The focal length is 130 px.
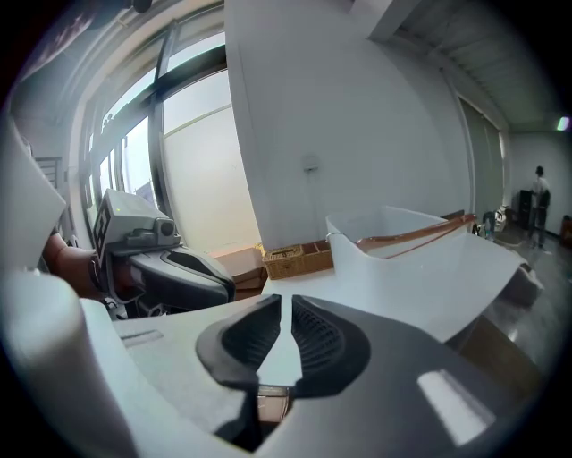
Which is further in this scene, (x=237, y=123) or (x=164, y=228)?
(x=237, y=123)

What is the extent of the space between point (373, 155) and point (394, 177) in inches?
8.63

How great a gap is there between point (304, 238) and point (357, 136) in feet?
2.356

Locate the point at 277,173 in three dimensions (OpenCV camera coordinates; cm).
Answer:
(-5.2, -30.5, 73.2)

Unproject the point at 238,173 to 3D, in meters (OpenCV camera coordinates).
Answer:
(-0.399, -0.451, 1.031)

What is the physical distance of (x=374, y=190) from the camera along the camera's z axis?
0.756m

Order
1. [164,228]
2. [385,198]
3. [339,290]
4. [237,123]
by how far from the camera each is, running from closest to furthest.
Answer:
1. [164,228]
2. [339,290]
3. [237,123]
4. [385,198]

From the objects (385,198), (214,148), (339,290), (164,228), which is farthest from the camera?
(214,148)

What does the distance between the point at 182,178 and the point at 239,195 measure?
608 mm

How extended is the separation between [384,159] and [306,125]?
0.545 meters

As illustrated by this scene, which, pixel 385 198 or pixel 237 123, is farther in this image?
pixel 385 198

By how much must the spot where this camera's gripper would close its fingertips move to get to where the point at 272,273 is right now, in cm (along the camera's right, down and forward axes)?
(-5.5, 14.3, 45.6)

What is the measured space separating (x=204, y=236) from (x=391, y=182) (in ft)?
5.203

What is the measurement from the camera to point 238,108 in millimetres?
612

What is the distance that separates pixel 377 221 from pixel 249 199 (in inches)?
36.19

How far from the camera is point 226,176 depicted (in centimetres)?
103.8

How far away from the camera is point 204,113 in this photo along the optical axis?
900mm

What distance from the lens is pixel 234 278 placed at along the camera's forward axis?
0.593 m

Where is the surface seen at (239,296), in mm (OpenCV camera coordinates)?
(-222, 327, 583)

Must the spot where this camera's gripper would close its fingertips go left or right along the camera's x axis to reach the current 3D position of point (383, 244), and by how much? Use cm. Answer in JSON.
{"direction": "right", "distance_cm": 20.9}

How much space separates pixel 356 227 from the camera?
501 millimetres

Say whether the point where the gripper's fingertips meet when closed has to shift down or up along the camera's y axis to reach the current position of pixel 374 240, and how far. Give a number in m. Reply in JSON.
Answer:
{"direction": "up", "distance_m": 0.027}

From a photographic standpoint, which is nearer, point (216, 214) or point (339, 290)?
point (339, 290)

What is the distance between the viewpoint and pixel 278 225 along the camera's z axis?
785 mm

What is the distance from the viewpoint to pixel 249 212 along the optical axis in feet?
3.619

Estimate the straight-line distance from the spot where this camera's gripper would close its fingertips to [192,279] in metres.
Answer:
0.074

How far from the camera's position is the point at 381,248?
244mm
